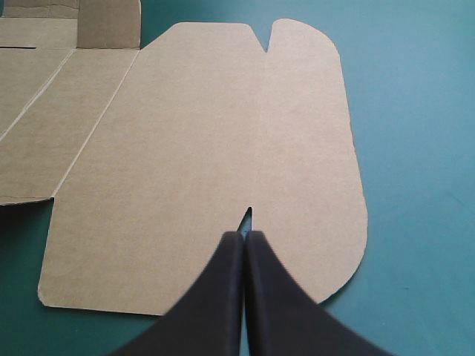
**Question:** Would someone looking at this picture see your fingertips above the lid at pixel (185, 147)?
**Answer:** no

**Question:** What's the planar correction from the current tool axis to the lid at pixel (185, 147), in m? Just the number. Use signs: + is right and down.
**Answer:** [-0.05, 0.04]

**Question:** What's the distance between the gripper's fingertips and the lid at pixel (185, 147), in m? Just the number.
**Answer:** 0.24

